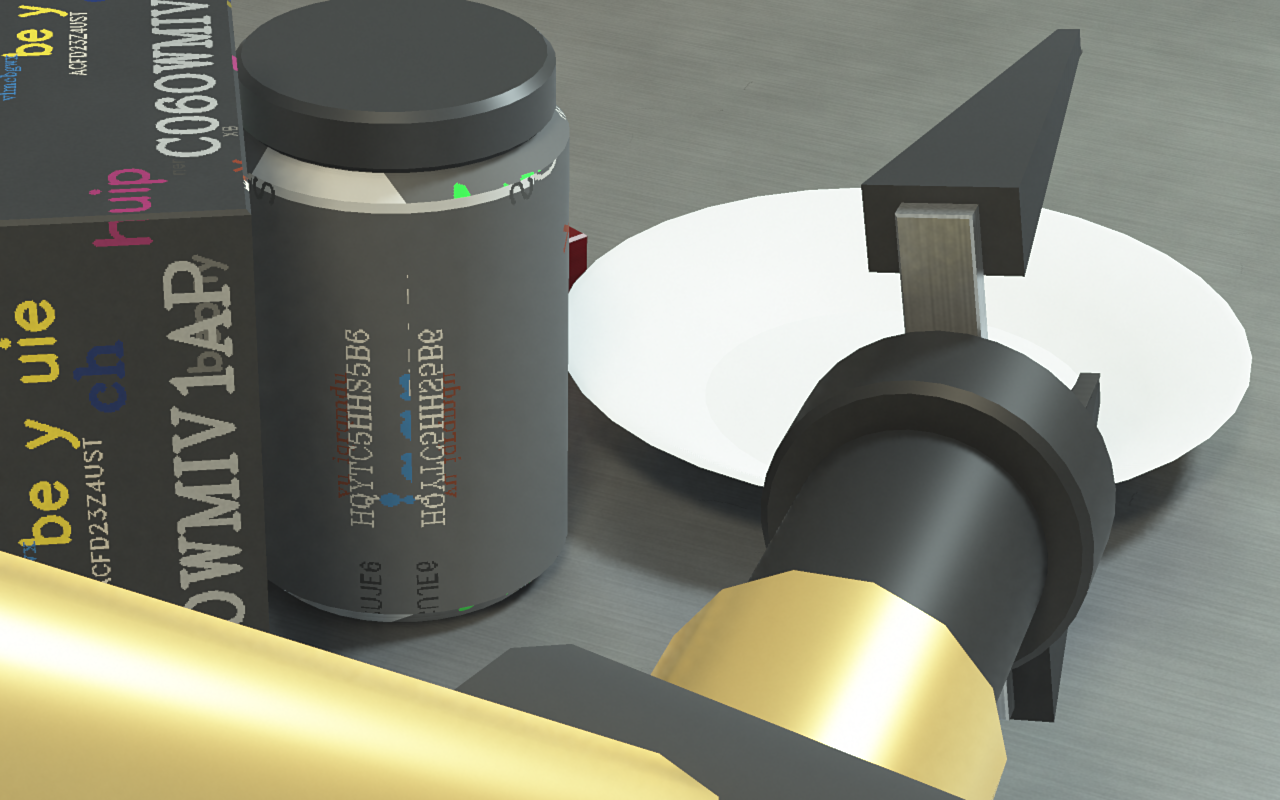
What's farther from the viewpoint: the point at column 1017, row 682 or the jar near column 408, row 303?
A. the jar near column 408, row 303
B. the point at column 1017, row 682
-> A
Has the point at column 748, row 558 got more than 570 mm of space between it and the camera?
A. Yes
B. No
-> A
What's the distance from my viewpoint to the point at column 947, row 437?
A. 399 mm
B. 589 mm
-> B
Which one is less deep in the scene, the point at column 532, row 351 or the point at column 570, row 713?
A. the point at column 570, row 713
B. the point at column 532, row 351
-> A
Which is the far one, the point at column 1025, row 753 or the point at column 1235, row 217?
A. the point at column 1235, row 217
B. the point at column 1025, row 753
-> A
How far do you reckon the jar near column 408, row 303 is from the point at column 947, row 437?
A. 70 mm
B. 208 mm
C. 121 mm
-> B
